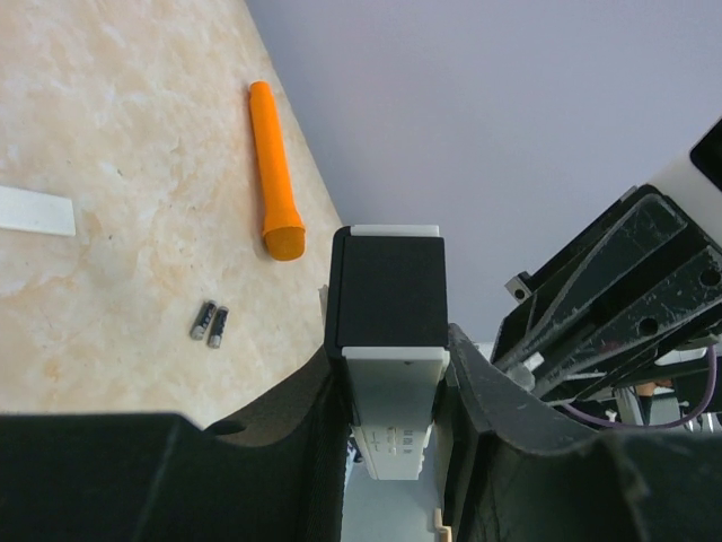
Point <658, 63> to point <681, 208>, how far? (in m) Roughly 0.557 m.
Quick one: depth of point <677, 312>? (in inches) 7.9 in, roughly.
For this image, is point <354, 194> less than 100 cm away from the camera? yep
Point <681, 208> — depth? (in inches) The depth is 8.6 in.
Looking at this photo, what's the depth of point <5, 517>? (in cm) 3.0 cm, roughly.
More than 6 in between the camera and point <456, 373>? nope
